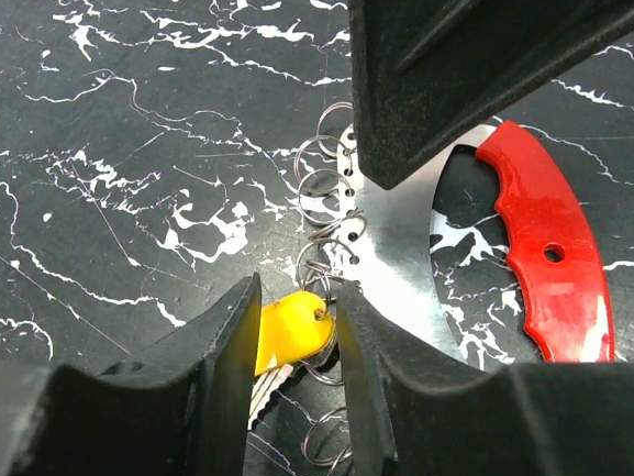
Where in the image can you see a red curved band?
(546, 246)

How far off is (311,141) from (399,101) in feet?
0.303

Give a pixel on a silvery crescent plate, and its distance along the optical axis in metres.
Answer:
[392, 246], 0.168 metres

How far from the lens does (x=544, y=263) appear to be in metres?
0.152

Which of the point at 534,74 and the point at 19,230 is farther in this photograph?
the point at 19,230

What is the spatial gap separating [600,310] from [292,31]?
0.631 feet

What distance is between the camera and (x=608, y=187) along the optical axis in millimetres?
165

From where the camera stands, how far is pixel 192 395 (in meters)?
0.064

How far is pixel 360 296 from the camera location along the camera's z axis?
12.8 cm

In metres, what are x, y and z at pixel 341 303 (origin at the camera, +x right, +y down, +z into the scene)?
(0.007, 0.020, 0.132)

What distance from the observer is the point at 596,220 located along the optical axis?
16.0 centimetres

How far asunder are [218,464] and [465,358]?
0.097 meters

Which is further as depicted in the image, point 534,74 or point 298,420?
point 298,420

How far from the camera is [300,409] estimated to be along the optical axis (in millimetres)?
153

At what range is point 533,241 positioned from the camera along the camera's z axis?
0.511 ft

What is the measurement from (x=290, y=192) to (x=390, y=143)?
7.8 cm

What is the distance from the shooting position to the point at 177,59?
0.239 meters

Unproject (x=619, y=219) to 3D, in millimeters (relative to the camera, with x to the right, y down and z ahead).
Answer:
(110, -7, 159)
